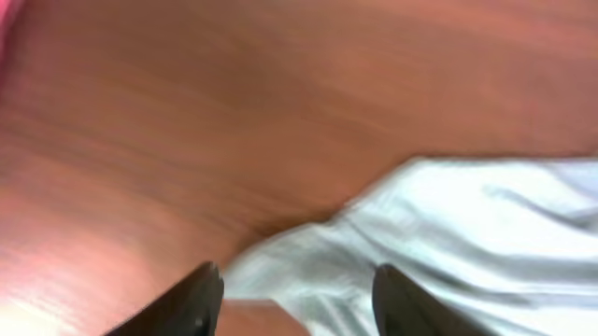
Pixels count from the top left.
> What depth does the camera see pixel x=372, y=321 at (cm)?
about 25.1cm
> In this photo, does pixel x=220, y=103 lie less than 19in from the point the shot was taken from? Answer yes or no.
yes
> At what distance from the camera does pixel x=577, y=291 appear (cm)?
about 24.0cm
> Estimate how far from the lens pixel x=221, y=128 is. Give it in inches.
about 12.3in
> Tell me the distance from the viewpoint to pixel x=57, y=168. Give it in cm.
about 32.3cm
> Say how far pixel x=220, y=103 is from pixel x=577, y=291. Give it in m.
about 0.357m
